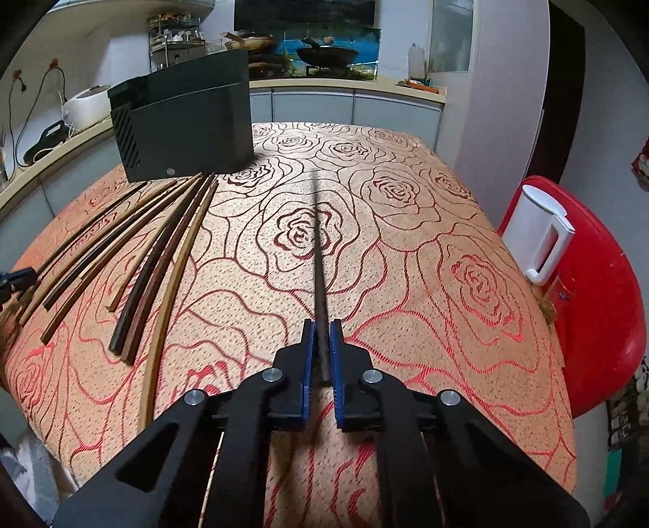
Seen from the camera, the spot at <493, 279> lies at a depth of 165 millimeters.
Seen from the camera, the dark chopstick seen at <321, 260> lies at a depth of 173 millimeters.
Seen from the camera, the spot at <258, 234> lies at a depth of 193 millimeters.
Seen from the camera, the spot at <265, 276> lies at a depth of 160 millimeters.
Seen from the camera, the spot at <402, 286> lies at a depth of 158 millimeters.
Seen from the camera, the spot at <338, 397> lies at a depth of 74 millimeters.
